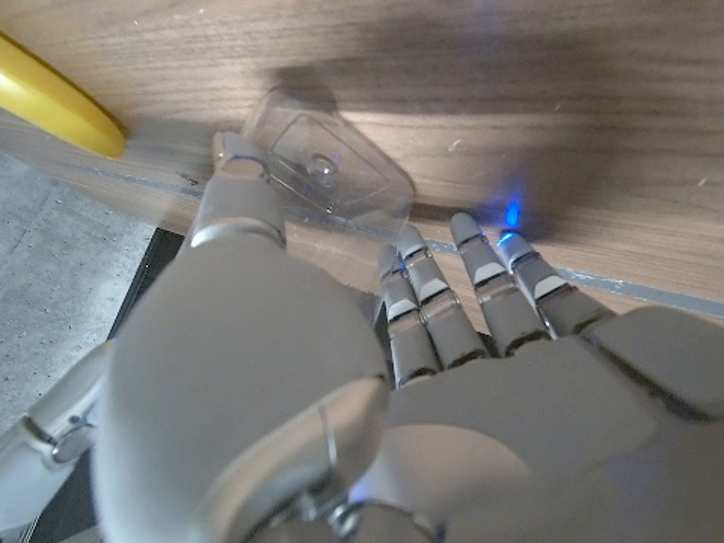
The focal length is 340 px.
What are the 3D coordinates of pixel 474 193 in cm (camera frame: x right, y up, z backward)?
(5.3, 3.3, -15.1)

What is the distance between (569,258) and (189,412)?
181mm

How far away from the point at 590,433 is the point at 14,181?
87.9 centimetres

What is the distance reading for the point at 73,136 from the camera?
247mm

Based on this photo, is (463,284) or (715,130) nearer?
(715,130)

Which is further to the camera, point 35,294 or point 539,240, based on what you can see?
point 35,294

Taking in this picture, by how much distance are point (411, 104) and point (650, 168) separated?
8.3cm

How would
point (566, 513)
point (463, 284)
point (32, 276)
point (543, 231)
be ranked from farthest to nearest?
point (32, 276)
point (463, 284)
point (543, 231)
point (566, 513)

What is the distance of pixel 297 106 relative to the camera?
5.18 inches

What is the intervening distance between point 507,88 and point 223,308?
3.82 inches

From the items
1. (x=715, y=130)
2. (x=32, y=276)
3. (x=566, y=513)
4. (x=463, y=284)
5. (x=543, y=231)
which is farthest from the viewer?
(x=32, y=276)

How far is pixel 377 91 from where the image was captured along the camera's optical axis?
122 millimetres

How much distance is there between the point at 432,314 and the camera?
0.116m

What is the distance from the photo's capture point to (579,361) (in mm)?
61

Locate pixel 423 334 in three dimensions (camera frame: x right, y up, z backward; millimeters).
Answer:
(21, -20, -112)

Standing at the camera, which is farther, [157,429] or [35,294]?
[35,294]

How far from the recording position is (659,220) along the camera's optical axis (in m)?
0.119

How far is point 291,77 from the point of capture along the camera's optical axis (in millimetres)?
134

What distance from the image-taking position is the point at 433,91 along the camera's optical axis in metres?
0.112

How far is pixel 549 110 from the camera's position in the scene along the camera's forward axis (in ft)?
0.326

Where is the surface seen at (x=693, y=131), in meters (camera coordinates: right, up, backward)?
(0.093, 0.036, -0.086)

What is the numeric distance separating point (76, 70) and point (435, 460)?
25.6cm

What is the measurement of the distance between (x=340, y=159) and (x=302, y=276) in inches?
3.37
